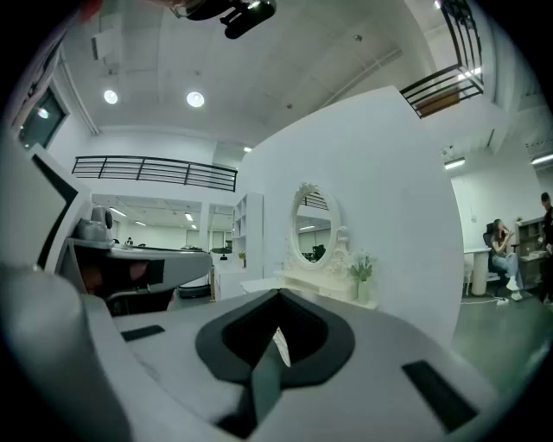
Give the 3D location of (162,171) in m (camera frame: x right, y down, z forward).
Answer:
(-3.571, -1.537, 3.032)

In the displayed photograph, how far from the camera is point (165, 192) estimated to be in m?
3.017

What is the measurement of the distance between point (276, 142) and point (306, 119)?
681 millimetres

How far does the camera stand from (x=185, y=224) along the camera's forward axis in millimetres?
4979

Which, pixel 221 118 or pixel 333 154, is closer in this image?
pixel 333 154

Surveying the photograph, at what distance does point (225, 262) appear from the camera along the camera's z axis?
253.7 centimetres

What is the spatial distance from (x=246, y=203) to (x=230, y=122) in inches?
180.08

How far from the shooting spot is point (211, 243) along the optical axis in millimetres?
4984

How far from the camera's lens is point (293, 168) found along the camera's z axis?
132.7 centimetres

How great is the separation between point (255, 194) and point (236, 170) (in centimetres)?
285.7

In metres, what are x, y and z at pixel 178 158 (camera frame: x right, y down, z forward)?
(-3.411, -2.143, 3.507)

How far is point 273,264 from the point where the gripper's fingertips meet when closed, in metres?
1.473

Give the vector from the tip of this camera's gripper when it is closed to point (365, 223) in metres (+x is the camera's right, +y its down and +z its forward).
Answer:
(0.495, -0.046, 0.557)

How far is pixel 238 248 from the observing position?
2109mm

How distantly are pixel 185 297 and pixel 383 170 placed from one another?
11.604ft

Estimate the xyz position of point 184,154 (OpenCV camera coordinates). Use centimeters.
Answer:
(-327.6, -230.9, 363.2)

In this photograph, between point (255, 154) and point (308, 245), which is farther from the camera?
point (255, 154)

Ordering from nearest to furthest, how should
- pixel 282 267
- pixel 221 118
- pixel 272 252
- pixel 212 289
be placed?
pixel 282 267
pixel 272 252
pixel 212 289
pixel 221 118

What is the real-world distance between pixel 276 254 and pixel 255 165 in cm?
187.1

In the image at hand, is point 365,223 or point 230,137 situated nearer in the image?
point 365,223

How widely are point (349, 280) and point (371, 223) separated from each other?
344mm

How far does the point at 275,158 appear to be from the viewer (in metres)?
1.729

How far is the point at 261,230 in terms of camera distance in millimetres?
1827

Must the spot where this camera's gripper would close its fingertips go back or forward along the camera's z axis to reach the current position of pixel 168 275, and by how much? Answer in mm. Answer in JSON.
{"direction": "back", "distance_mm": 20}

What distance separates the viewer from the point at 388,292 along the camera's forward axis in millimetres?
496

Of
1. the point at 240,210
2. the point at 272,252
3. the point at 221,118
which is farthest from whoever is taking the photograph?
the point at 221,118

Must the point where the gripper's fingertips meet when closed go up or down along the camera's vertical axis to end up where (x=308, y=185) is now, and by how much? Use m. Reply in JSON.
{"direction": "up", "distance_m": 0.343}
